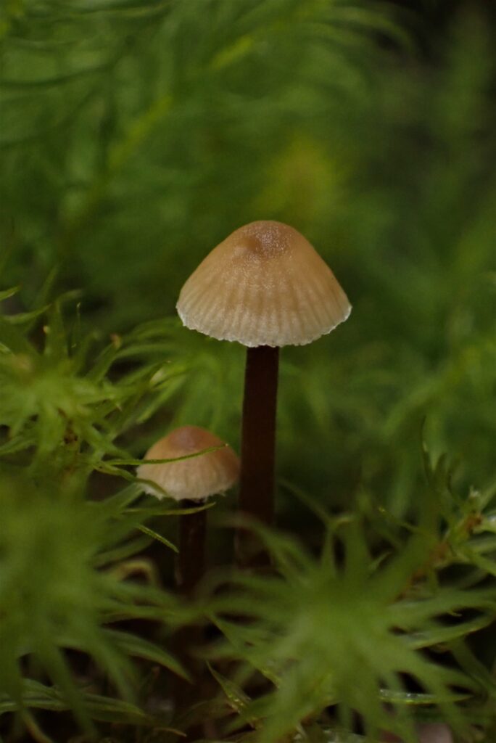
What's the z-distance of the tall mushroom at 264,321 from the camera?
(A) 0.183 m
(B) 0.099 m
B
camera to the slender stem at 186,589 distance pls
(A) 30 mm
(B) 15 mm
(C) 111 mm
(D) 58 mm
C
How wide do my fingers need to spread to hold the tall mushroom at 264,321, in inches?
0.5 in
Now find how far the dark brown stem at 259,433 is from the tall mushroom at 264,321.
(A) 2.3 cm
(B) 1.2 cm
B
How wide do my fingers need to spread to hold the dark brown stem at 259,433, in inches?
0.1 in
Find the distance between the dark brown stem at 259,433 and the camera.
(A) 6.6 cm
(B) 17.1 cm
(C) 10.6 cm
C
